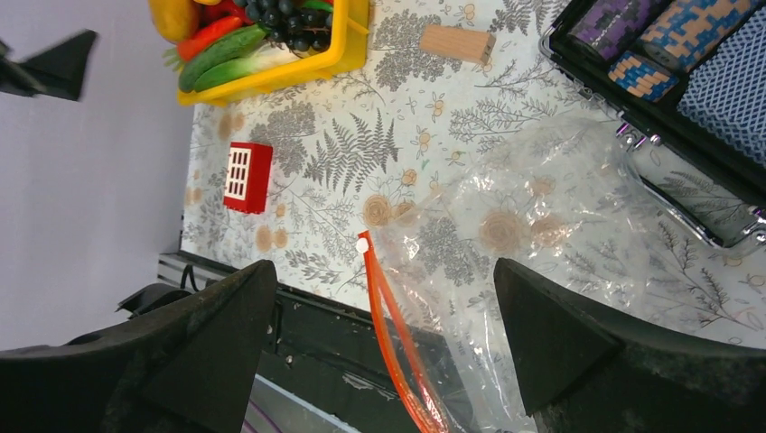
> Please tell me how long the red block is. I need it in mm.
98 millimetres
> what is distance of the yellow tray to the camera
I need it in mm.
432 millimetres
